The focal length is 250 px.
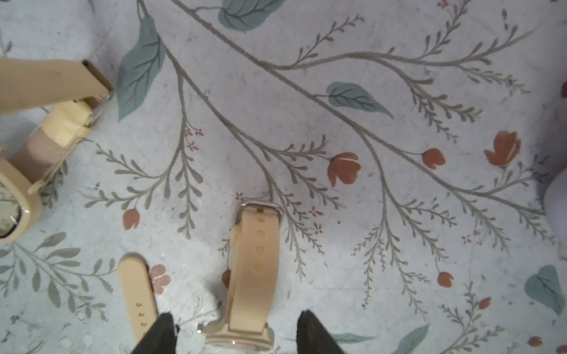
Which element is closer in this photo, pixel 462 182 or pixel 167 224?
pixel 167 224

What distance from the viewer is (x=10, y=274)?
102mm

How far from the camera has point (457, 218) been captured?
0.460ft

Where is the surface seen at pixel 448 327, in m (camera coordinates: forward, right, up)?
(0.154, 0.089, -0.078)

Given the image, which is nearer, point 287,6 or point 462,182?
point 287,6

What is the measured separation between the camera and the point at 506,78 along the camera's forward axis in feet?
0.42

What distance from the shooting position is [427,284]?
146 millimetres

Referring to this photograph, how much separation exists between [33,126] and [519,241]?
0.776 ft

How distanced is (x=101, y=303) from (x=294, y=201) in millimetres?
110

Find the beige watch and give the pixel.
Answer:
(252, 267)

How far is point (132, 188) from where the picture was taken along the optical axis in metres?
0.11

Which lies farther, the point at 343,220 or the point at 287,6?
the point at 343,220

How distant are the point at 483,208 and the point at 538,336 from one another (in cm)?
8.5

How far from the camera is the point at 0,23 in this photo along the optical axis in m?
0.08

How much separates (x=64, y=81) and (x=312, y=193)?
0.348ft

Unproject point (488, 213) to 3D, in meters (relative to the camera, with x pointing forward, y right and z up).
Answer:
(0.143, 0.099, -0.017)

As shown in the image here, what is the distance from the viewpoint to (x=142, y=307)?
118 millimetres

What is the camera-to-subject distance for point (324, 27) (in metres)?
0.11
